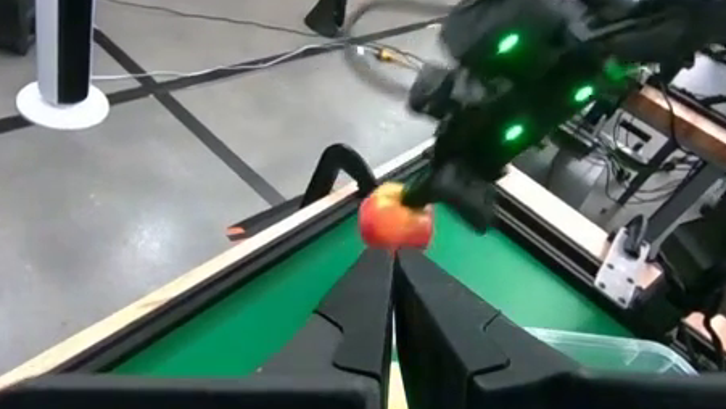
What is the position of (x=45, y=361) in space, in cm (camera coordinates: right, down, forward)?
(-24.6, 12.1, 39.8)

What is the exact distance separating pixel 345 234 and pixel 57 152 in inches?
57.21

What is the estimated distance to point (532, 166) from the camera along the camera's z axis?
2.551 meters

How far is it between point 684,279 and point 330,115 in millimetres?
1942

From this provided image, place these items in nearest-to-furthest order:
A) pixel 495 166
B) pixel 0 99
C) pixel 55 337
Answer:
pixel 495 166, pixel 55 337, pixel 0 99

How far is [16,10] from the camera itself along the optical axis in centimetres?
180.0

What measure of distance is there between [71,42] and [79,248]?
0.680m

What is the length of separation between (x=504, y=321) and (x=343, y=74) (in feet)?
9.133

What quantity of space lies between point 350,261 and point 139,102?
171.3cm

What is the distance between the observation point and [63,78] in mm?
1697

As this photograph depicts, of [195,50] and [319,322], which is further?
[195,50]

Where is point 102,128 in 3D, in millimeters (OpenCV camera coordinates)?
(-939, -275, 1830)

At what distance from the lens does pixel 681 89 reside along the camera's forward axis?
1.571 meters

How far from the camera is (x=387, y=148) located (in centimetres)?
238.9

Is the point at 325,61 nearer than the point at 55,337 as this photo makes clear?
No

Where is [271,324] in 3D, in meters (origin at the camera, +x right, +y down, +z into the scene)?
(-0.089, 0.116, 0.508)

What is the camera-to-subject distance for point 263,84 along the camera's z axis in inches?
94.89

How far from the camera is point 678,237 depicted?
641 mm

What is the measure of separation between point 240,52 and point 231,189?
102.7 cm

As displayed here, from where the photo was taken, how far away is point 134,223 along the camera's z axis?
1587 millimetres

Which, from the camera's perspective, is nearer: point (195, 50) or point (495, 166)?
point (495, 166)

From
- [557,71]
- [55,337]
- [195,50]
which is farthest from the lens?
[195,50]

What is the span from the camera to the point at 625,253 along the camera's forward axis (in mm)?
792
